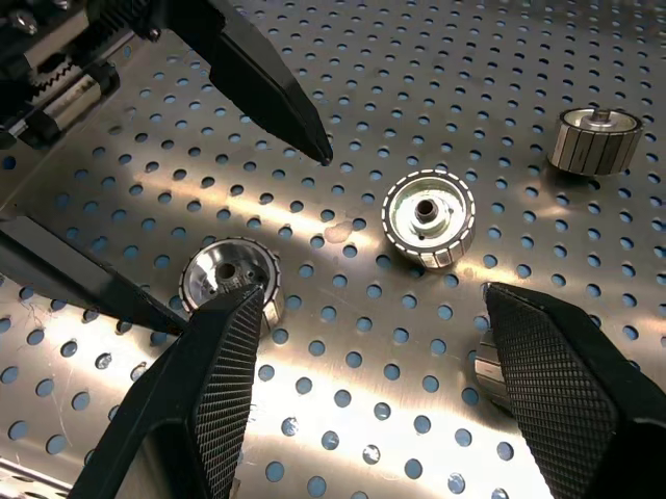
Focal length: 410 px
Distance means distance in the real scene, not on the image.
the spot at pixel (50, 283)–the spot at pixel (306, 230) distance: 4 inches
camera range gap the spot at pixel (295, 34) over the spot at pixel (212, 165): 2 inches
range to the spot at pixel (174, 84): 9 inches
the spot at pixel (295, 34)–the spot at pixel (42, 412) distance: 10 inches
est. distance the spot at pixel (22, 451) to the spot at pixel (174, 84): 8 inches
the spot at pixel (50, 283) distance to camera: 4 inches
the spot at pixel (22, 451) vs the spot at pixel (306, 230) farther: the spot at pixel (306, 230)
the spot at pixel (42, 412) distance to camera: 6 inches
